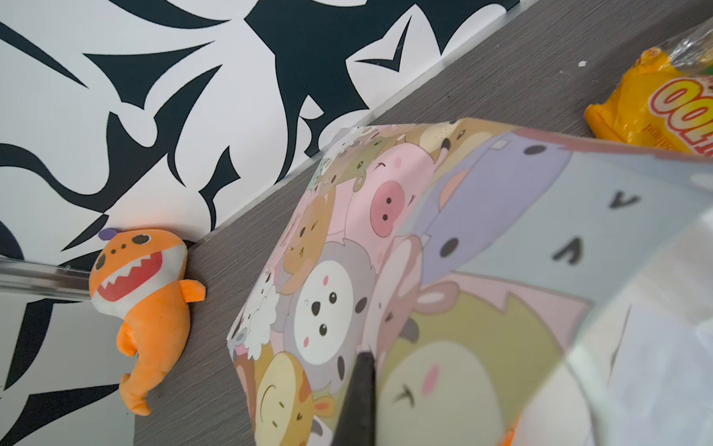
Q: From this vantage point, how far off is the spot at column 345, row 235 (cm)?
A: About 16.2 cm from the camera.
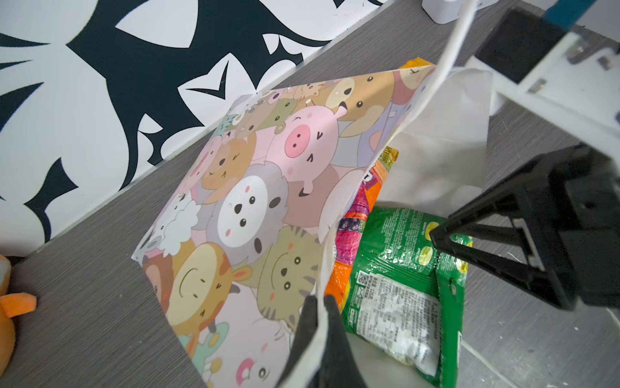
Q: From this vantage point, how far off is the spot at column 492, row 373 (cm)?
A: About 22.5 cm from the camera.
